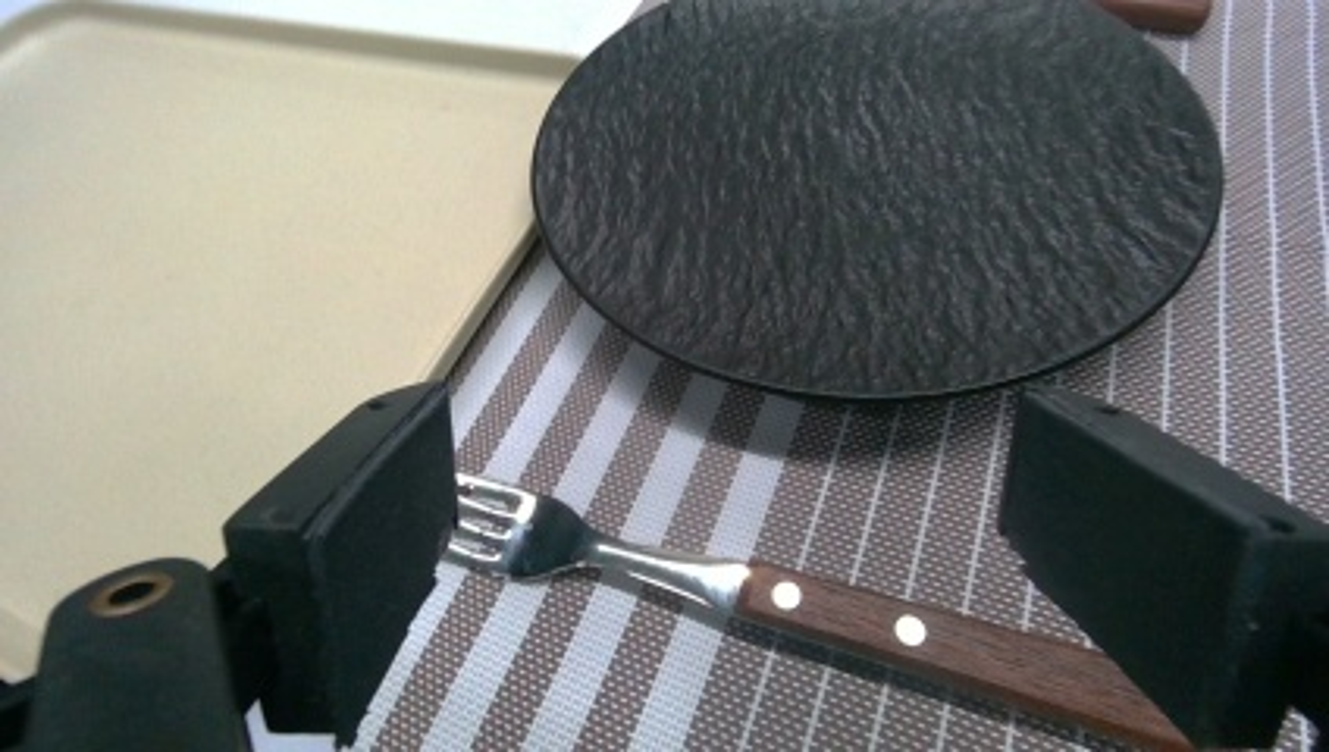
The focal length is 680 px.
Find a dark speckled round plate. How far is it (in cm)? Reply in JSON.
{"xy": [879, 195], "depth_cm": 21.8}
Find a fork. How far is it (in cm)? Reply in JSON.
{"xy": [525, 540], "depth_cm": 17.8}
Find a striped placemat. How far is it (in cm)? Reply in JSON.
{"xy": [706, 465], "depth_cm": 18.8}
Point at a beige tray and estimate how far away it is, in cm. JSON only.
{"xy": [264, 195], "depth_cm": 27.3}
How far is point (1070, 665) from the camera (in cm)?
14.0
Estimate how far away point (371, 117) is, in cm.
29.3
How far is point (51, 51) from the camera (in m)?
0.35
